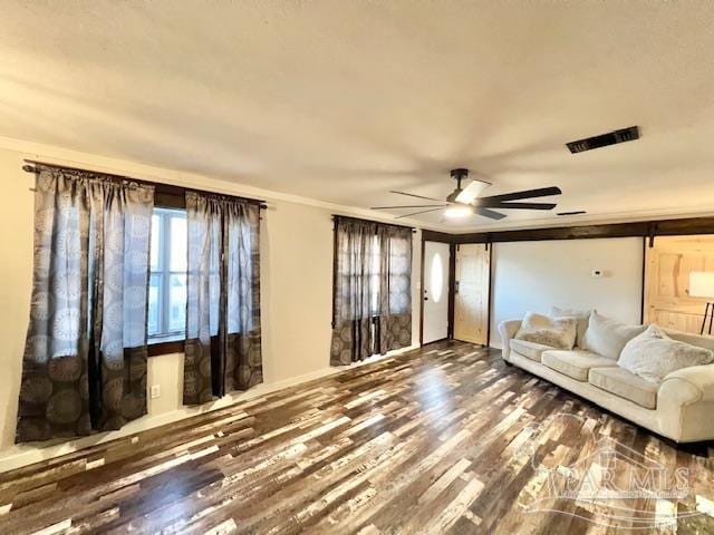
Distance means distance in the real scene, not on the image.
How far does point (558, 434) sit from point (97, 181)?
459 cm

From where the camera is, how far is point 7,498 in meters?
2.04

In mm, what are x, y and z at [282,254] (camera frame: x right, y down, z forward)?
(-911, -158, 3832)

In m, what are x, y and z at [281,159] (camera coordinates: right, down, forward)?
(-0.63, -0.89, 2.59)

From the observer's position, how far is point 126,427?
2760mm

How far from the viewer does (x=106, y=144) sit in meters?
2.33

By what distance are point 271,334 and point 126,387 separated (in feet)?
4.73

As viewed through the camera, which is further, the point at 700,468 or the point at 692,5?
the point at 700,468

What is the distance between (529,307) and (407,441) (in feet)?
12.7

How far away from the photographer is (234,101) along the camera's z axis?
169cm

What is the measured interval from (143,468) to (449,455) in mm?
2355

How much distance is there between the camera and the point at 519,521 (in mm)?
1897

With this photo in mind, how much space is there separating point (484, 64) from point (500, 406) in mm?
3363

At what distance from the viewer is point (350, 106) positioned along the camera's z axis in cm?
171

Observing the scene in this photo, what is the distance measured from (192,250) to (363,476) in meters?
2.48

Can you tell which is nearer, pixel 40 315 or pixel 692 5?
pixel 692 5

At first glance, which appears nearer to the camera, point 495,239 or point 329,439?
point 329,439

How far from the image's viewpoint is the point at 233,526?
1825mm

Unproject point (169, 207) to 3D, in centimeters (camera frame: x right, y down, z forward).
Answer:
(-180, -57, 298)

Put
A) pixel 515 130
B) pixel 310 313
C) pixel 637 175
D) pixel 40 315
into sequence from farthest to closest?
1. pixel 310 313
2. pixel 637 175
3. pixel 40 315
4. pixel 515 130

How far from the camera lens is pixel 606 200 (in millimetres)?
3740

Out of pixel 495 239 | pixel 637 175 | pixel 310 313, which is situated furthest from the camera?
pixel 495 239

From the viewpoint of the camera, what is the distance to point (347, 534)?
1.78 m
